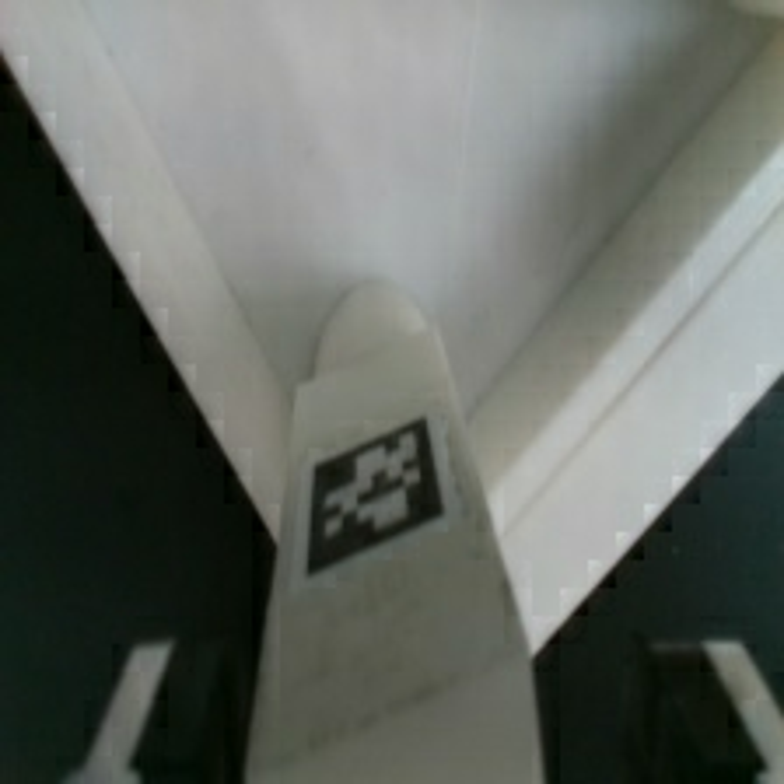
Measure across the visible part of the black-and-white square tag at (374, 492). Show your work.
Real size ≈ 2.0 cm
Opposite edges: (310, 521), (434, 466)
Apparent size = √((434 − 310)² + (521 − 466)²) = 136 px
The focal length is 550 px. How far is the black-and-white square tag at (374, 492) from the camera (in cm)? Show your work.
Distance from the camera = focal length × real size ÷ apparent size = 550 × 2.0 ÷ 136 = 8.1 cm
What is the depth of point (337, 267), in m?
0.139
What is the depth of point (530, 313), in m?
0.146
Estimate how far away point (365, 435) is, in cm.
10.0
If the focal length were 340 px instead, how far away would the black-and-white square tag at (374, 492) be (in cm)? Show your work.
Distance from the camera = focal length × real size ÷ apparent size = 340 × 2.0 ÷ 136 = 5.0 cm
